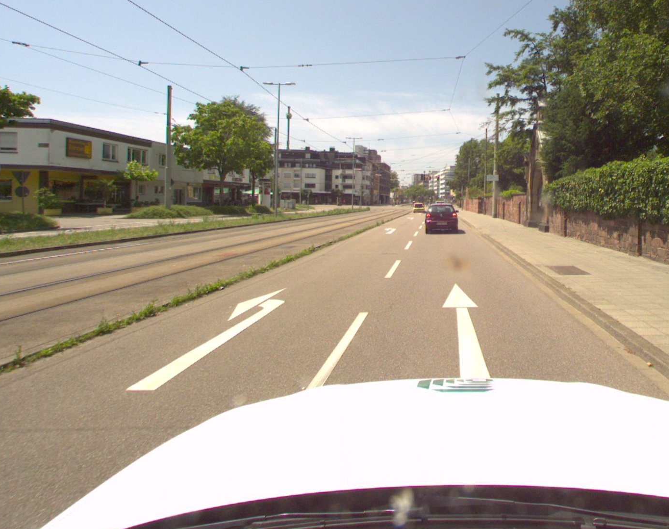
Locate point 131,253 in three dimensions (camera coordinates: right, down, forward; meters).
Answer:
(-5.39, -0.40, 14.89)

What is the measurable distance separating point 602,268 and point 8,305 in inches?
393

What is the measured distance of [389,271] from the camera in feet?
34.1

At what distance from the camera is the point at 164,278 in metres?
10.4

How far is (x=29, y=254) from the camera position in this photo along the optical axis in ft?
47.9

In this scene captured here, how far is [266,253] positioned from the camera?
46.9ft

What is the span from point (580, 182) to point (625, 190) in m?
3.81

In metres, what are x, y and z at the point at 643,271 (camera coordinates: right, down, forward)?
(6.04, 0.22, 8.13)

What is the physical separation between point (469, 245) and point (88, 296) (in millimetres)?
10689

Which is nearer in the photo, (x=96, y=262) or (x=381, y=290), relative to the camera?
(x=381, y=290)

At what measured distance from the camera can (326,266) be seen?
11.8 meters

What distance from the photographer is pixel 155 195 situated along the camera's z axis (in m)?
55.7

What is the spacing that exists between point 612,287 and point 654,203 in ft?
13.3

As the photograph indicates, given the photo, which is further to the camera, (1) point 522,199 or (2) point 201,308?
(1) point 522,199

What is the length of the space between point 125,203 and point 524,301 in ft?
166

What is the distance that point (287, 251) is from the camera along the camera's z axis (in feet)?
49.2

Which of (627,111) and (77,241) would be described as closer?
(627,111)

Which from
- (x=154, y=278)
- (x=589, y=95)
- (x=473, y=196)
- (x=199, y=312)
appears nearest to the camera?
(x=199, y=312)

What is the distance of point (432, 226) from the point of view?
21.4 metres

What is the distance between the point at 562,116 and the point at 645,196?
8512 mm

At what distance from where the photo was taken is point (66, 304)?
26.7ft

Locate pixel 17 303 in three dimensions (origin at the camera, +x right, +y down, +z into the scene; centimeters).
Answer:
(-448, 47, 838)

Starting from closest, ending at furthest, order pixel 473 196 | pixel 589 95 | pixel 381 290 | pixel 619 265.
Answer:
pixel 381 290 → pixel 619 265 → pixel 589 95 → pixel 473 196
